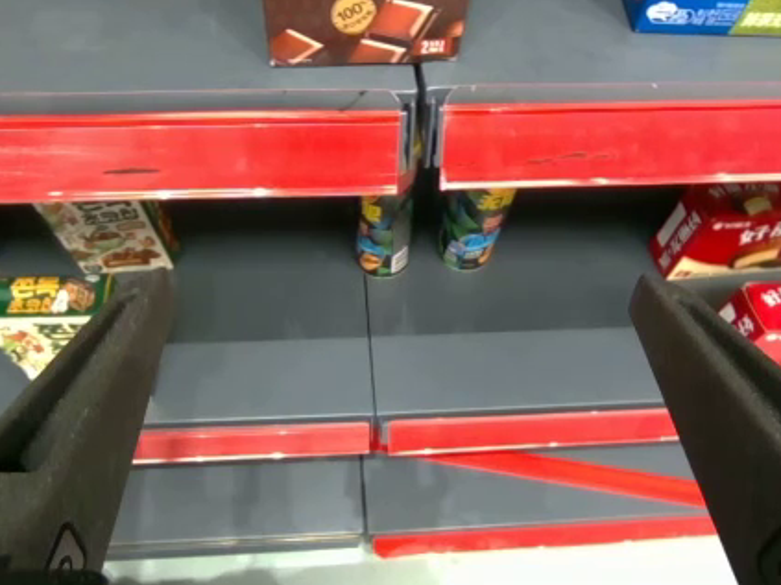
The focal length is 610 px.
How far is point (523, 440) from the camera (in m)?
0.633
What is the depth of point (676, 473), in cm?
92.6
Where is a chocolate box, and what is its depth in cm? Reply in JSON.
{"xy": [342, 21], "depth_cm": 26.8}
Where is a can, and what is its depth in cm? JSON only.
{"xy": [473, 207], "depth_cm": 60.6}
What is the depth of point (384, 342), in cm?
63.3
